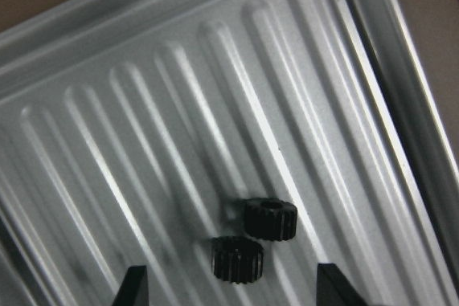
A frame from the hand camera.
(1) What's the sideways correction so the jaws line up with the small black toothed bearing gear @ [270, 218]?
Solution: right by 1.5 cm
